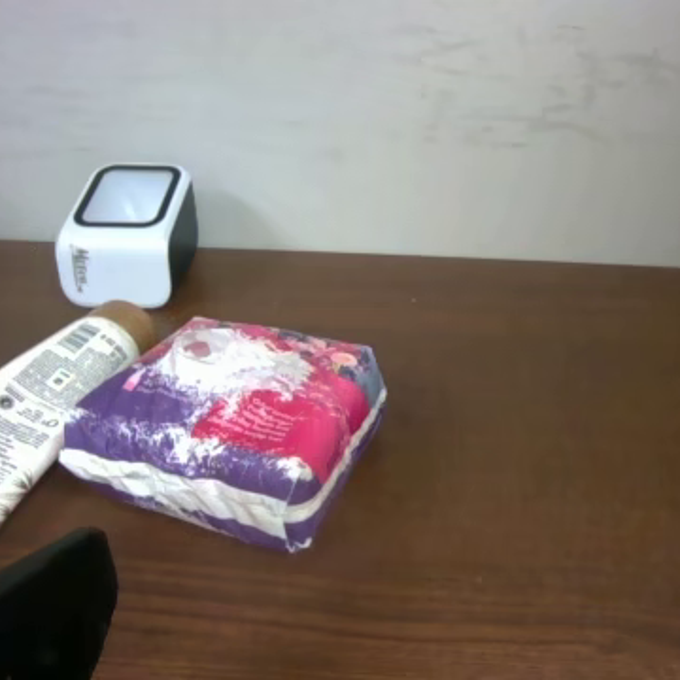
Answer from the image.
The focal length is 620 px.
1. Suppose I mirror this picture across its horizontal axis. Would the purple pack then appear on the right or left?
Left.
2. Suppose the purple pack gets nudged to the right in the picture; would it end up more centred?
Yes.
3. If the frame stays fixed, which way must the picture move to put the tan cap @ (116,310) in the centre, right or left?
Right.
4. With y measured upward from the image's bottom edge, is the y of the tan cap @ (116,310) less than the y of the purple pack?
No.
5. Swiping the tan cap @ (116,310) away from the gripper: right or left, from the camera's view?
Left.
